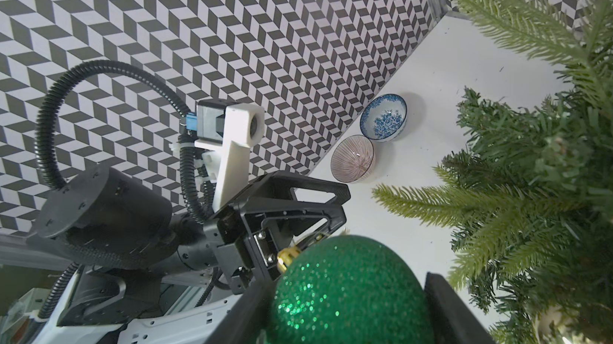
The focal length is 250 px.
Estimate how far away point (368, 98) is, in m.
0.81
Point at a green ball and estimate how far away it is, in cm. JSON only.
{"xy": [348, 303], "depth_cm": 6.8}
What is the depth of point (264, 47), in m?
0.57
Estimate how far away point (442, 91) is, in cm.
59.9
